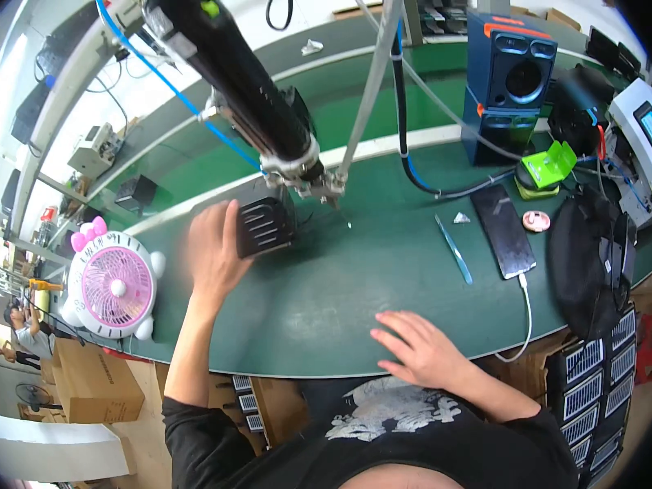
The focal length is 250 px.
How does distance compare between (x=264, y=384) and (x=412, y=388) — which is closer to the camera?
(x=412, y=388)

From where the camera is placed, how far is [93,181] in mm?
1117

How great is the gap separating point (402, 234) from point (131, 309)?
696 millimetres

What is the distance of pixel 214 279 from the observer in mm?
325

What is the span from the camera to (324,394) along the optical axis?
0.472 metres

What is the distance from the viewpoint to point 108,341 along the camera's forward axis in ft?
1.694

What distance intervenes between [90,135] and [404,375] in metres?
1.716

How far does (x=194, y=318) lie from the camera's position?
32.4 centimetres

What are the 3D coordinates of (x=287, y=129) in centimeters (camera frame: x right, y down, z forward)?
(-2.8, -8.7, 17.3)

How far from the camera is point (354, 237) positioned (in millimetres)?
433

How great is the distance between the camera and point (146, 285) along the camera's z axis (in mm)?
511

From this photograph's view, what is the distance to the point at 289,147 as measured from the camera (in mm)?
189

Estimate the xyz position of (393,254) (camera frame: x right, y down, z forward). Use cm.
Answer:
(11.1, 1.7, 40.0)

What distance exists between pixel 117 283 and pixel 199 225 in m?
0.322

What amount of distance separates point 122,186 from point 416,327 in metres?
0.994

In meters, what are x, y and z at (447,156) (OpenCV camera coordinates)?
(0.239, -0.169, 0.427)

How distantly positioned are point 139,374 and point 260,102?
2.352 m

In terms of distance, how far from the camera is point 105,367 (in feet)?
3.811

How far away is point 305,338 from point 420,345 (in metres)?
0.198
